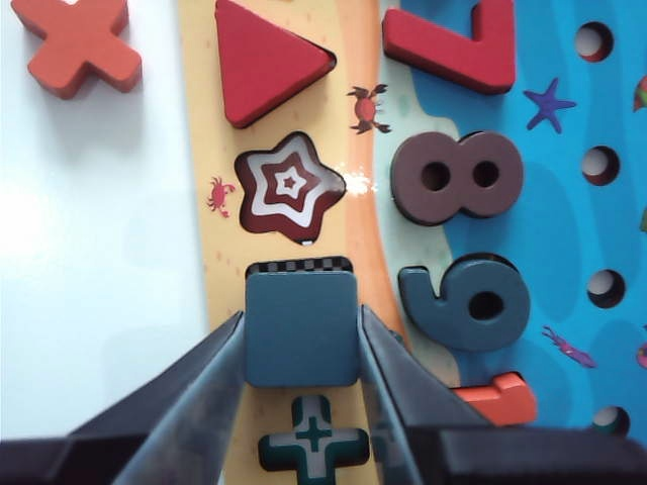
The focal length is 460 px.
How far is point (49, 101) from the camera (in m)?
0.14
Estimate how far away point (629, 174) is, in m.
0.15
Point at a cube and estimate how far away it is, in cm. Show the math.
Pixel: (301, 327)
Edge pixels: (302, 270), (302, 386)
Size in the image = 386 - 270 = 116 px
Real size ≈ 2.9 cm
Distance = focal length · real size / size in the image = 460 · 2.9 / 116 = 11.5 cm
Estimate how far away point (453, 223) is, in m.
0.14
